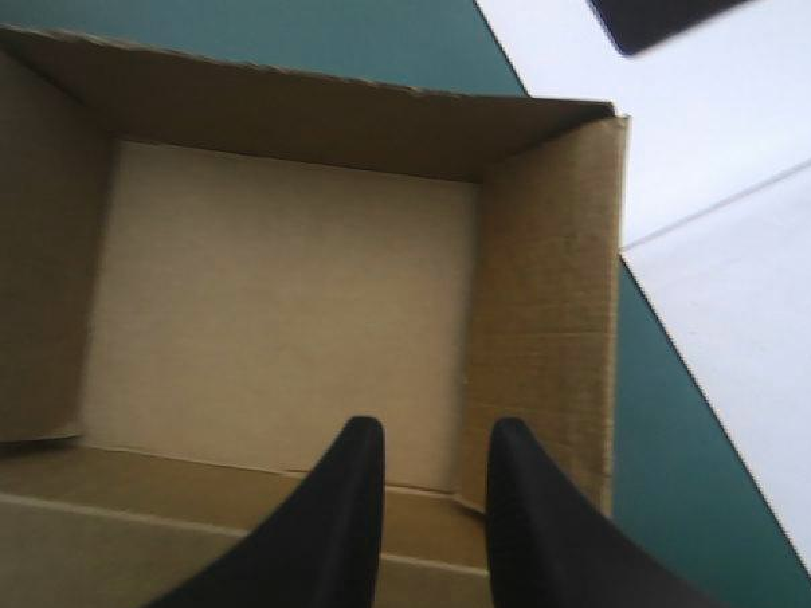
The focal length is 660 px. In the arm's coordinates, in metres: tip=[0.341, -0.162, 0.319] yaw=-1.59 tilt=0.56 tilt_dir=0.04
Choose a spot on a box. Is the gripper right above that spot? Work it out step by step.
Box: at (296, 295)
Going straight down, the gripper lands at: (444, 439)
Gap right in the picture ≈ -0.077 m
Gap up in the picture ≈ 0.072 m
Picture right, in the arm's axes = (cos(yaw), sin(yaw)) = (cos(-1.59), sin(-1.59)) = (-0.019, -1.000)
Picture up, in the arm's axes = (-sin(yaw), cos(yaw)) = (1.000, -0.019)
Move = gap right * picture right + gap up * picture up = -0.077 * (-0.019, -1.000) + 0.072 * (1.000, -0.019) = (0.073, 0.076) m
New position = tip + move = (0.341, -0.162) + (0.073, 0.076) = (0.414, -0.086) m
Distance to move = sqrt(0.073^2 + 0.076^2) = 0.105 m
Lined up (within 0.02 m)? 0.105 >= 0.02, so no
